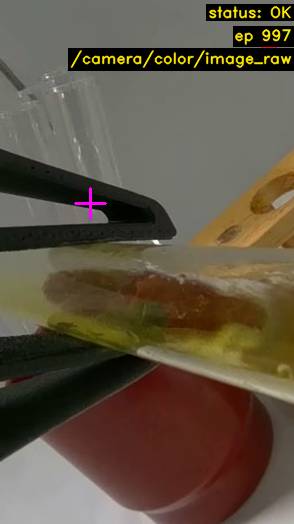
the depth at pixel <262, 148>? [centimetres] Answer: 41.7 cm
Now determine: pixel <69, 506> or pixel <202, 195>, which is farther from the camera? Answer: pixel <202, 195>
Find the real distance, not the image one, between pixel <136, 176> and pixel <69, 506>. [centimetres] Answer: 22.2 cm
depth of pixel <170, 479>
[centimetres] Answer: 21.3 cm
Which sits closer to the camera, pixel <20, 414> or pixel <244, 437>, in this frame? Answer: pixel <20, 414>
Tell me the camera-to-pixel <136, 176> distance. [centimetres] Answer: 40.7 cm
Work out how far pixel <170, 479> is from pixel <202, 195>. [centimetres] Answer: 24.7 cm
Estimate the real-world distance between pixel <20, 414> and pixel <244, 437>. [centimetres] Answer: 15.5 cm
